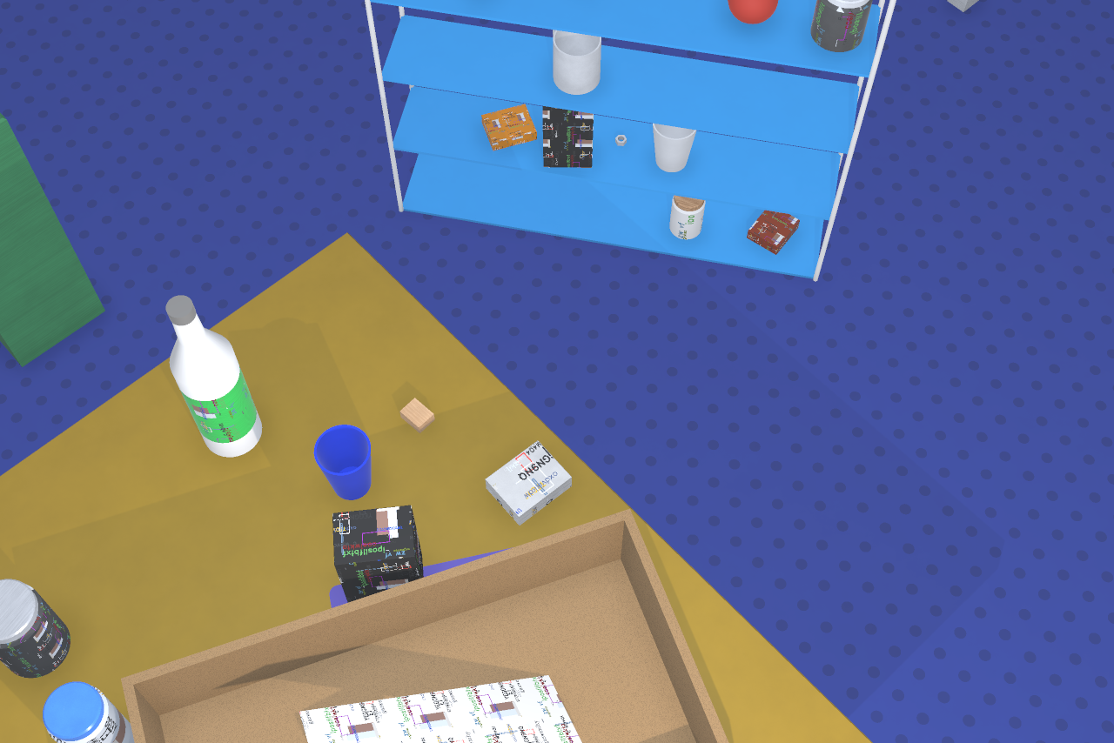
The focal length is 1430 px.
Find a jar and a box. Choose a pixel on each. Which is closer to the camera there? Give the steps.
Jar: pixel (84, 716), depth ≈ 151.7 cm
Box: pixel (528, 482), depth ≈ 178.7 cm
Depths: 151.7 < 178.7
Answer: jar
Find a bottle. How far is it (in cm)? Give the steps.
Location: (211, 383)
Opposite edges: (179, 388), (238, 362)
Size in pixels = √((238 - 179)² + (388 - 362)²) = 64 px
True size ≈ 7.4 cm
Depth = focal length × true size / size in pixels = 1430 × 7.4 / 64 = 165.3 cm
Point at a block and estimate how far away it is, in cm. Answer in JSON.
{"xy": [417, 415], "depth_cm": 184.9}
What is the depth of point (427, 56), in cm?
262.8
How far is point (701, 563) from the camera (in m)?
2.560
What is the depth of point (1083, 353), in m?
2.776
